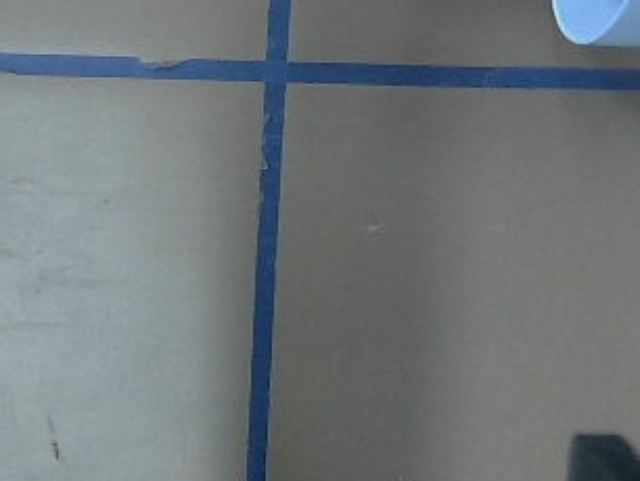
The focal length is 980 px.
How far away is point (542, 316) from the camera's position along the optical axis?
0.50 metres

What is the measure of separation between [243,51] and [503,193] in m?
0.14

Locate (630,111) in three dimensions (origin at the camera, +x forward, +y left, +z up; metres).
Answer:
(0.483, -0.146, 0.061)

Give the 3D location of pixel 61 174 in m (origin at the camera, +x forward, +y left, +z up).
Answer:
(0.456, 0.123, 0.031)

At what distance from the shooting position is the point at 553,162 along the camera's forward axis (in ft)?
1.59

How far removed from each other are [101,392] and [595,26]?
0.945 feet

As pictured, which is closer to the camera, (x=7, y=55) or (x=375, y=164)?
(x=7, y=55)

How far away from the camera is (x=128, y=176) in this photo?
18.11 inches

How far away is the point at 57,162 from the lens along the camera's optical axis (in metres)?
0.45

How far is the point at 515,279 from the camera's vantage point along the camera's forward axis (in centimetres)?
49.5

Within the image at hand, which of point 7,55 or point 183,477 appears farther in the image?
point 183,477

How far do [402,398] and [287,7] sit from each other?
20.2 centimetres

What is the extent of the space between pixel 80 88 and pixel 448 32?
173 millimetres

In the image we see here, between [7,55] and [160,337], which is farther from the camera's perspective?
[160,337]

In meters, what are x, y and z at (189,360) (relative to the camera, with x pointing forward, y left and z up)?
(0.485, 0.065, -0.060)

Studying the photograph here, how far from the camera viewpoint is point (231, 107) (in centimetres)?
45.9

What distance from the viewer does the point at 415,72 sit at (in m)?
0.47

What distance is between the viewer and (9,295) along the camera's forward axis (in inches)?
18.34

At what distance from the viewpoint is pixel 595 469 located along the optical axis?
0.14 metres

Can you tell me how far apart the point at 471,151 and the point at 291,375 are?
0.14m

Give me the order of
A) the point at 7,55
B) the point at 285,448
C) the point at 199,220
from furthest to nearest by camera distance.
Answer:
1. the point at 285,448
2. the point at 199,220
3. the point at 7,55

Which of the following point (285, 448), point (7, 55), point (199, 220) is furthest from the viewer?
point (285, 448)

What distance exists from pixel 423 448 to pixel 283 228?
136 millimetres
